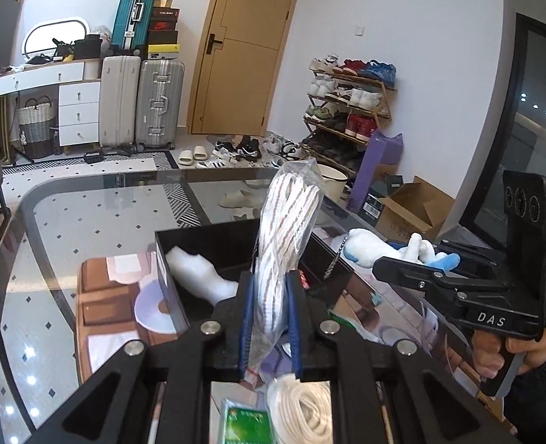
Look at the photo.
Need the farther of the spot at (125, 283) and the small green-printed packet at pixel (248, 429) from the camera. The spot at (125, 283).
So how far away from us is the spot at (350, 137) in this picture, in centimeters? Looks like 159.3 cm.
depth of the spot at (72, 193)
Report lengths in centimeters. About 37.7 cm from the camera.
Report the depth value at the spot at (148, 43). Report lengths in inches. The depth is 54.2 in.
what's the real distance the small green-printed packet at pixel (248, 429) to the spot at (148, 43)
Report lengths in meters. Close to 2.151 m.
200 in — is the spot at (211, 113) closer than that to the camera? yes
